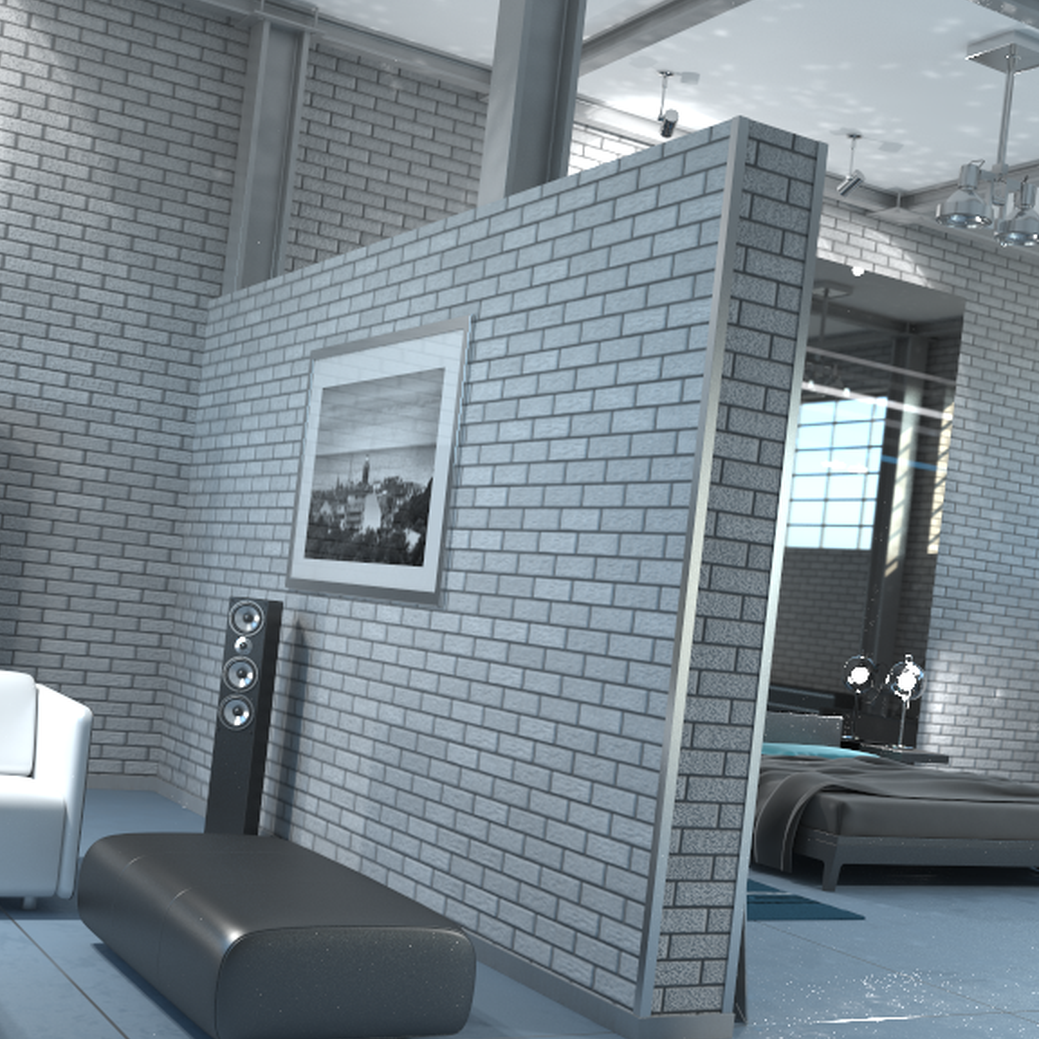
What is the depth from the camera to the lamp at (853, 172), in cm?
911.5
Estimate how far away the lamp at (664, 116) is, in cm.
842.9
